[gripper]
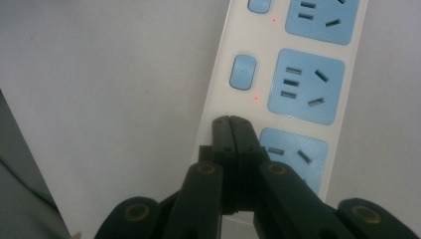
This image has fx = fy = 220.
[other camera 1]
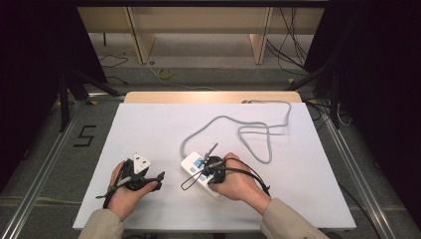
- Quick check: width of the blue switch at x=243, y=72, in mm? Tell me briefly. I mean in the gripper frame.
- Around 11mm, I'd say.
